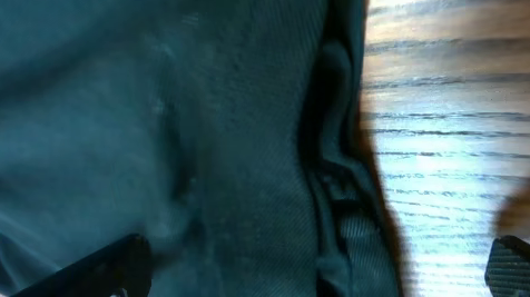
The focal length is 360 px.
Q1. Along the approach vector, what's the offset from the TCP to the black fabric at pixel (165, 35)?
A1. Roughly 2.8 cm.

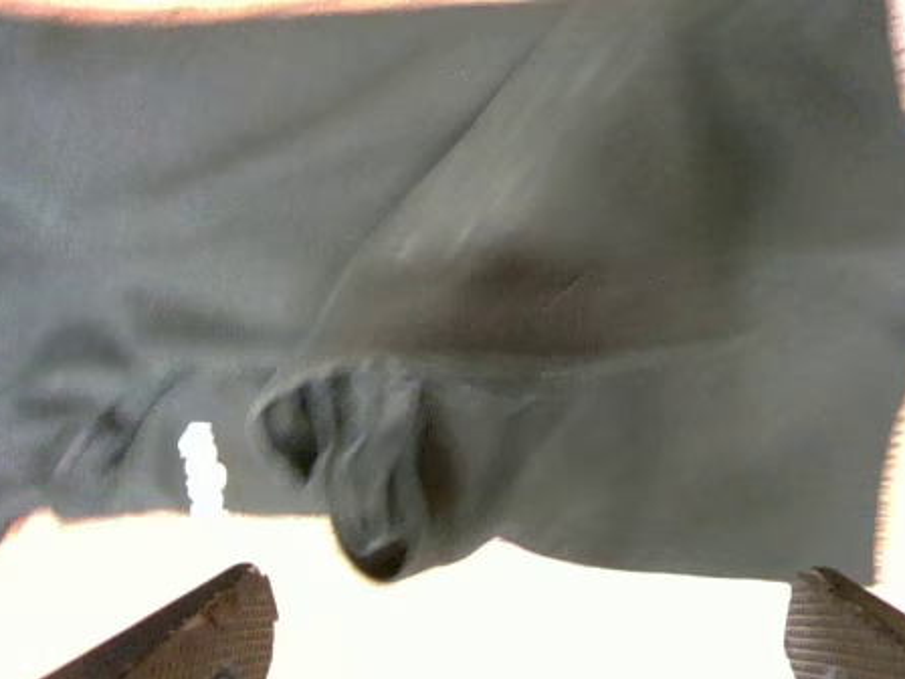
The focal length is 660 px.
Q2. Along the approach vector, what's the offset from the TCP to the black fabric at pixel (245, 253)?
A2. Roughly 14.2 cm.

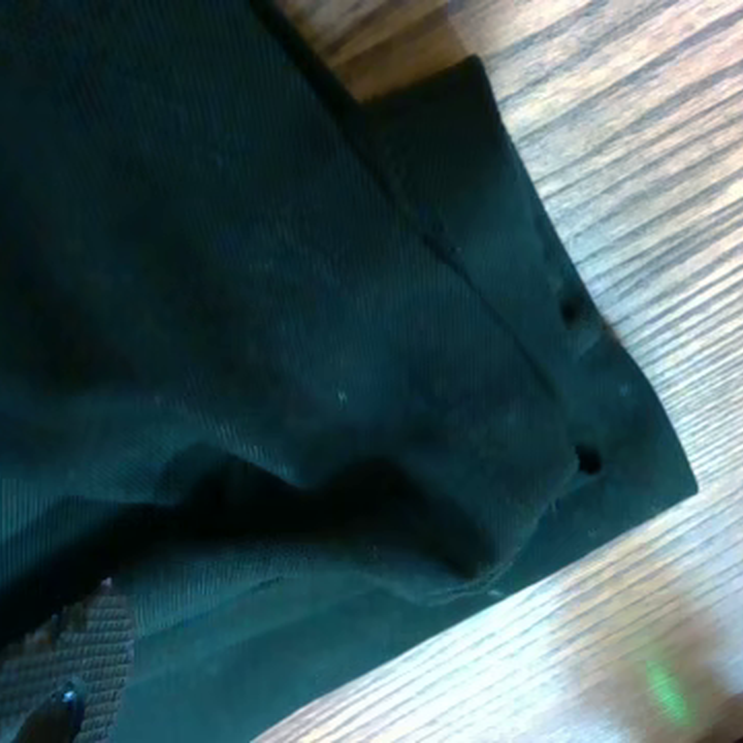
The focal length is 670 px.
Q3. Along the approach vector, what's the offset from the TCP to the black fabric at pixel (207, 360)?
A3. Roughly 5.0 cm.

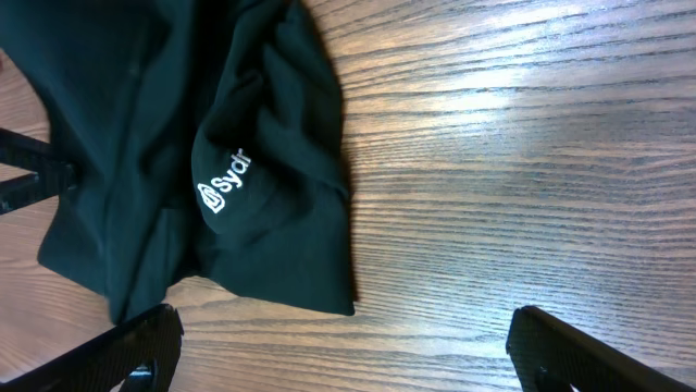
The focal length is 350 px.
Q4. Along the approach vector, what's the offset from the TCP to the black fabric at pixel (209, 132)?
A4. Roughly 11.4 cm.

